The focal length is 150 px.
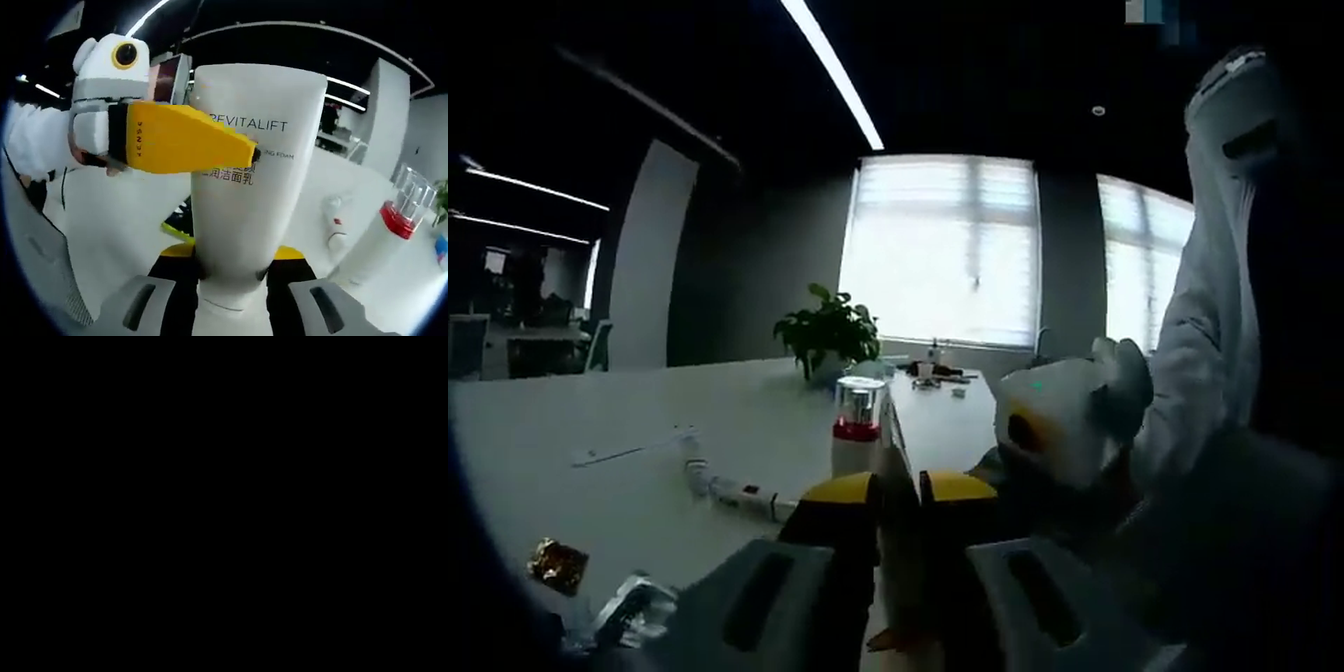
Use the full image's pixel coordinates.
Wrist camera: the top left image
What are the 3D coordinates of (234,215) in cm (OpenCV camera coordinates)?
(0.4, 2.0, 6.2)

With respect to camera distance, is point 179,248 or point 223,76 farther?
point 179,248

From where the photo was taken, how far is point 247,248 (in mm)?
66

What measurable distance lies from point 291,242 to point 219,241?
17.5cm

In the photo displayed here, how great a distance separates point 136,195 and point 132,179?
0.073m

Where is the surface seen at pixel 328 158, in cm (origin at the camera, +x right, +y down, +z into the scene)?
(56.5, -5.7, 67.7)

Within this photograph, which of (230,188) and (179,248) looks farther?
(179,248)

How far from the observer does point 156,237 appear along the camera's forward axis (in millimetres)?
177

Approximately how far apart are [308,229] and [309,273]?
190mm

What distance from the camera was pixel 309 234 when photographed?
20.2 cm

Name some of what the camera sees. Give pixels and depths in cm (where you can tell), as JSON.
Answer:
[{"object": "nearby red-banded bottle", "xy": [385, 234]}, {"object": "large Revitalift tube", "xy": [245, 181], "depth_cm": 5.8}, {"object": "white desk", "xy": [123, 232], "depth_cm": 16.9}]

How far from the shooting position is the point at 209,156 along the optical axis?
0.052 meters

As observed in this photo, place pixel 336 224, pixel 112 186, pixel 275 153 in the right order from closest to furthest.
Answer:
pixel 275 153
pixel 336 224
pixel 112 186

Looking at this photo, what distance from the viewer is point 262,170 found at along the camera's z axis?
56 millimetres

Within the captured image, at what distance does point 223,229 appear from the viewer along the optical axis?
0.216 ft

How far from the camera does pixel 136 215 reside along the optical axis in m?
0.208

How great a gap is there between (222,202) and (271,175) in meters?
0.023

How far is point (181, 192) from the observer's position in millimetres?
282
